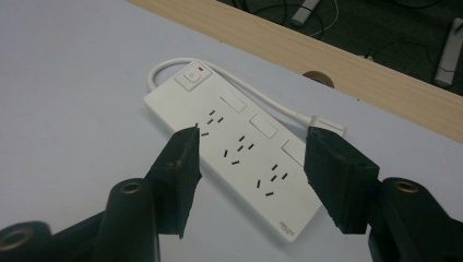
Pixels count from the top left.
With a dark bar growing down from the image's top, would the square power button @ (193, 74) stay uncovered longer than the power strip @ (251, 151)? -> No
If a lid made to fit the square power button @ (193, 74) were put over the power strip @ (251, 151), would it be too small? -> Yes
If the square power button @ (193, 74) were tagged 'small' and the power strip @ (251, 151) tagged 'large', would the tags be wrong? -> No
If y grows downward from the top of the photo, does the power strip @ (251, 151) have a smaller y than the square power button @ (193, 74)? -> No
